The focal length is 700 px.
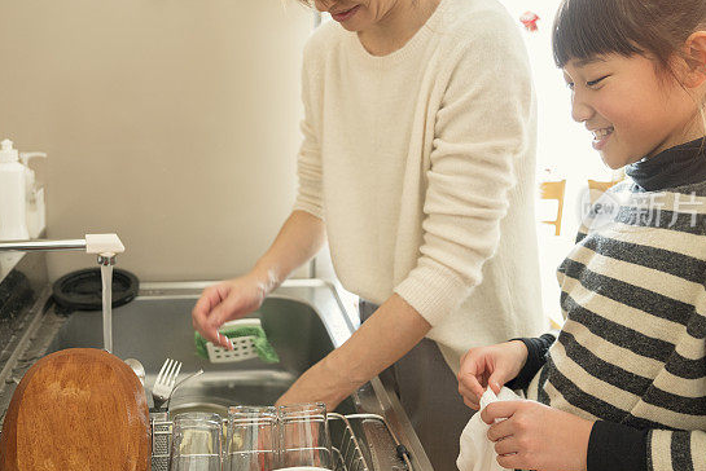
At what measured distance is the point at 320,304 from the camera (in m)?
1.47

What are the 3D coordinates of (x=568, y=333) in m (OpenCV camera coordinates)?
(0.24, 0.11, 0.79)

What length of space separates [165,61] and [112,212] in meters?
0.36

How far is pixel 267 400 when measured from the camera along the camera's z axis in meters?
1.36

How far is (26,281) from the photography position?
51.2 inches

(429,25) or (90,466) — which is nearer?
(90,466)

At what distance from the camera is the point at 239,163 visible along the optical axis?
1.59m

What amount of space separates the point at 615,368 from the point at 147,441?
495mm

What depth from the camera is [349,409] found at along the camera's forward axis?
42.2 inches

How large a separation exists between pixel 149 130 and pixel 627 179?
1.05m

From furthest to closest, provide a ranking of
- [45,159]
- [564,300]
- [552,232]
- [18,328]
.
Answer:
1. [552,232]
2. [45,159]
3. [18,328]
4. [564,300]

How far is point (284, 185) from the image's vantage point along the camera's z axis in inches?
63.8

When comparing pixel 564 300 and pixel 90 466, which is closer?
pixel 90 466

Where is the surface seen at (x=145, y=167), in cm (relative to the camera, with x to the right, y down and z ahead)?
(-46, -15, 155)

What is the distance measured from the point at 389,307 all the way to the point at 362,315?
403 mm

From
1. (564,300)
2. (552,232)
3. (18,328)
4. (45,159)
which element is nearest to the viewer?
(564,300)

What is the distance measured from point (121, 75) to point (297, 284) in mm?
588

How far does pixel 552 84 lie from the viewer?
2.25 metres

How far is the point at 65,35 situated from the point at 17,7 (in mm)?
103

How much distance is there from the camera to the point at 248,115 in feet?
5.11

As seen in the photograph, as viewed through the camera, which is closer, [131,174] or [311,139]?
[311,139]

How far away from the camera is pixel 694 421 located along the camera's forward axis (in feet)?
2.24

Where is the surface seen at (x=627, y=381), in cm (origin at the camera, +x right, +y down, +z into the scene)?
(28, 15, 71)
